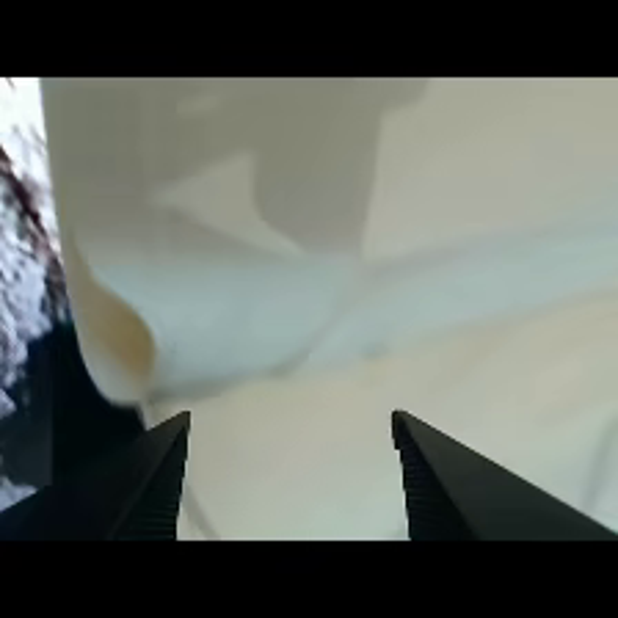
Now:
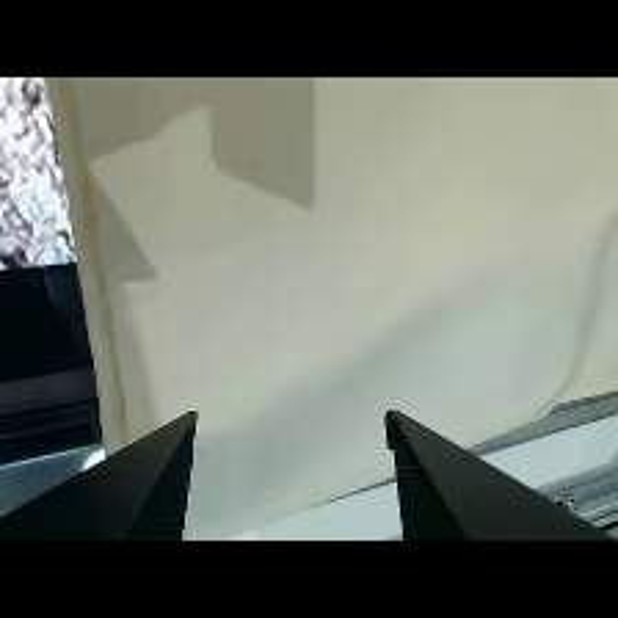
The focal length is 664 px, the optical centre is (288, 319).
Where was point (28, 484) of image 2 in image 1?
out of view
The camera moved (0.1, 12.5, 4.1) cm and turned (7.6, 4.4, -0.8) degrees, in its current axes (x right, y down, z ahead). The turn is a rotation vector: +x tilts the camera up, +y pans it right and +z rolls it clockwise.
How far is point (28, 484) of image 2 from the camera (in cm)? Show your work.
Same point in image 1: out of view, so can't triangulate
Estimated depth: about 22.5 cm
